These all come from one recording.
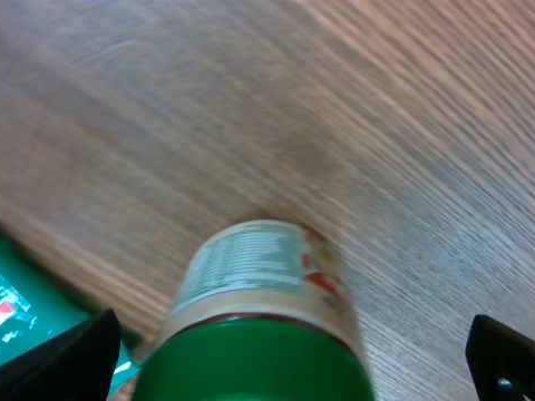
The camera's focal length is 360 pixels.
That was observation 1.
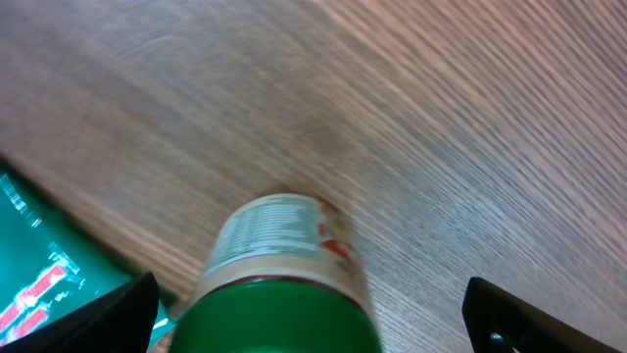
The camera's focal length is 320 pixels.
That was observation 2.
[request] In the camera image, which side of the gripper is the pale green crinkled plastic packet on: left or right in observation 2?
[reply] left
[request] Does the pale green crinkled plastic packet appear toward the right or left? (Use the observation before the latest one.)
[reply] left
